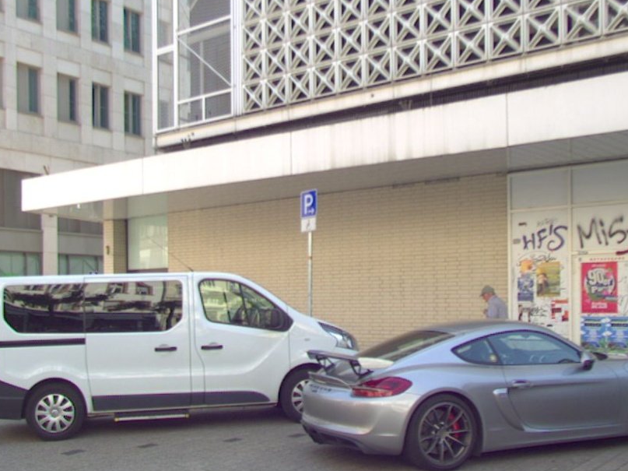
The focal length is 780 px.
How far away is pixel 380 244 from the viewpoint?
625 inches

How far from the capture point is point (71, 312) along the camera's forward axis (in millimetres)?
9043

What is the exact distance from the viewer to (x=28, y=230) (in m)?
36.1

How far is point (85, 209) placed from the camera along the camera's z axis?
18.2 meters

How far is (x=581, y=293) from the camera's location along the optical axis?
526 inches

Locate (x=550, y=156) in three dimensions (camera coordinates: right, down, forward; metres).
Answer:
(4.09, -1.29, 13.82)

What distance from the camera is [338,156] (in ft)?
43.6

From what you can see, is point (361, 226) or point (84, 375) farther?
point (361, 226)

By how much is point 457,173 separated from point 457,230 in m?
1.01

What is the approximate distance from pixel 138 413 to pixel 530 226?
8.00m

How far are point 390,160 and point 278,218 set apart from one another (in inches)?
208

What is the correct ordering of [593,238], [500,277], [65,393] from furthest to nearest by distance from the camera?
[500,277]
[593,238]
[65,393]

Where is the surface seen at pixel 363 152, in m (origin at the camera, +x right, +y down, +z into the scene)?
(0.81, -1.30, 12.99)

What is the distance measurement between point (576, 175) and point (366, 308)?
480 centimetres

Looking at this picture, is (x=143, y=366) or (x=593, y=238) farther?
(x=593, y=238)

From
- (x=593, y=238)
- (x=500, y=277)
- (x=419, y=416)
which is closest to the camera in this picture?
(x=419, y=416)

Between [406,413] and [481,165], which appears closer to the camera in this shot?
[406,413]

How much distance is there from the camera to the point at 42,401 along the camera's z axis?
880 cm

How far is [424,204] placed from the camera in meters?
15.3

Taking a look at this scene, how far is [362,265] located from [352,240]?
0.58m

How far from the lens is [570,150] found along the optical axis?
13.6m

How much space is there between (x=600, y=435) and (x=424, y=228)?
8190mm

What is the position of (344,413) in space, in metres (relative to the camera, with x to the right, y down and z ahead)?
(0.27, 1.54, 6.81)
